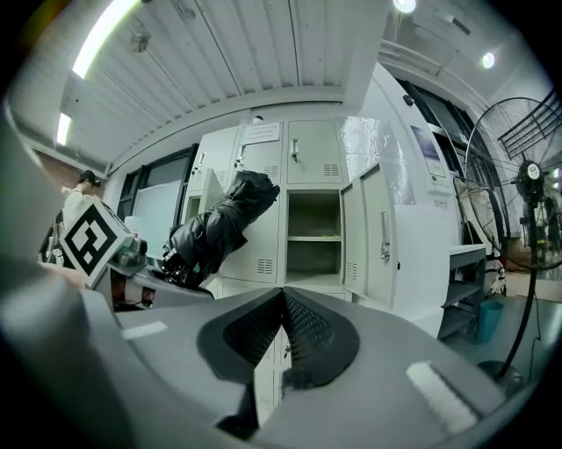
<question>Not the pixel distance, the real one: how far is the umbrella @ x=216, y=229 from the point at x=244, y=110 in centimetres? Just the number.</question>
<answer>210.0</answer>
<question>So how much further back is the point at x=244, y=110 than the point at x=341, y=203, then in centimetres? Just the number.</question>
<answer>93.2</answer>
<question>Is the gap between the camera and the point at x=234, y=229 smaller than 10 cm? True or false?</question>
<answer>False</answer>
<question>camera to the point at x=198, y=274 distance pls
[centimetres] Just the number.</question>
<answer>15.2</answer>
<question>Compared to the point at x=375, y=231, how much farther from the lens is the point at x=222, y=124 in centimetres? Just the number.</question>
<answer>117.3</answer>
<question>What's the depth to the umbrella @ x=216, y=229 in centimetres? Just the number.</question>
<answer>15.8</answer>
<question>So how far away from us is the point at x=317, y=144 in this picture in centimetres? Just the number.</question>
<answer>60.9</answer>
